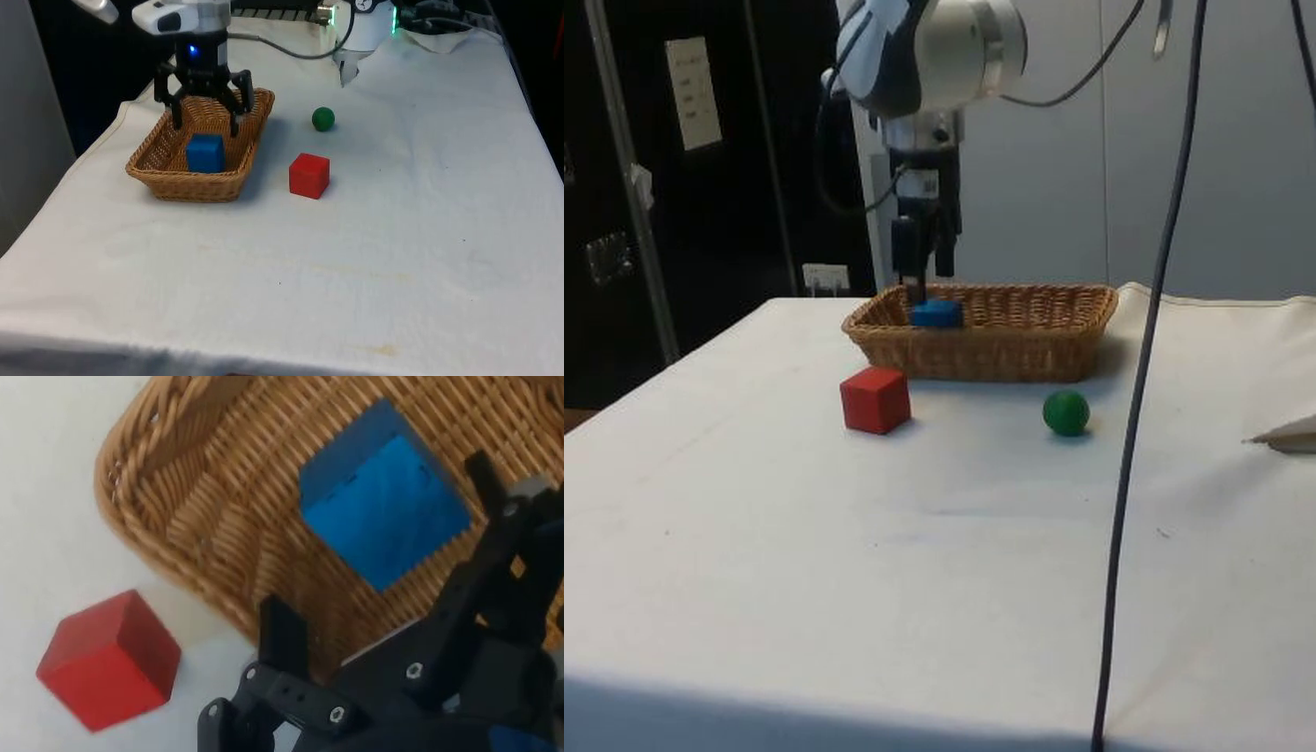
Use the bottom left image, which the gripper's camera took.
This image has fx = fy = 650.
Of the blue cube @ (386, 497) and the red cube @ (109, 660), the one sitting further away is the red cube.
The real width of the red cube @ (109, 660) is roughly 66 mm.
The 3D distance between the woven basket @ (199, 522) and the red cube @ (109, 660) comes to 86 mm.
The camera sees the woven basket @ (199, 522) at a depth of 293 mm.
